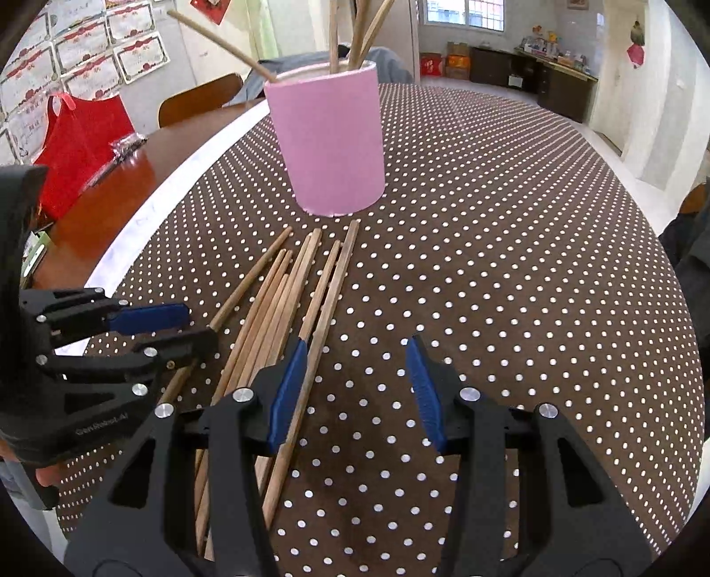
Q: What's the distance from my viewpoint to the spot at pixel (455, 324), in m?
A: 0.142
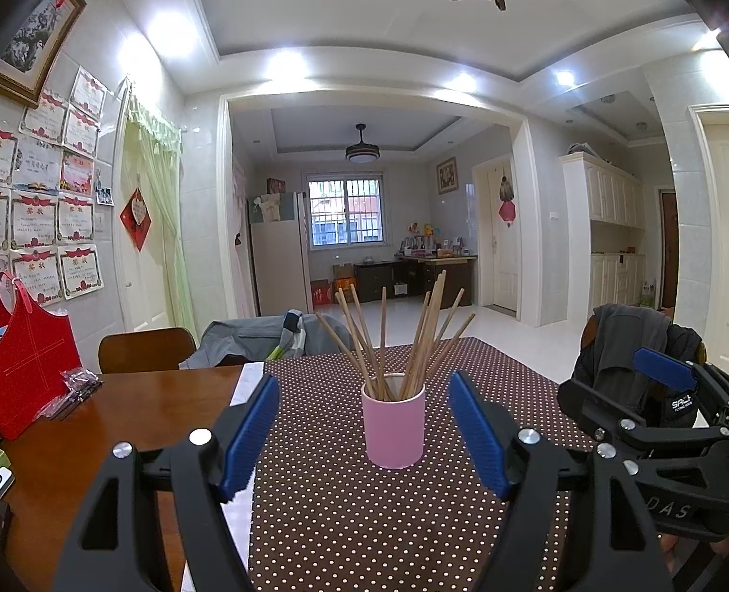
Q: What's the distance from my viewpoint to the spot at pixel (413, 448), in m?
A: 0.331
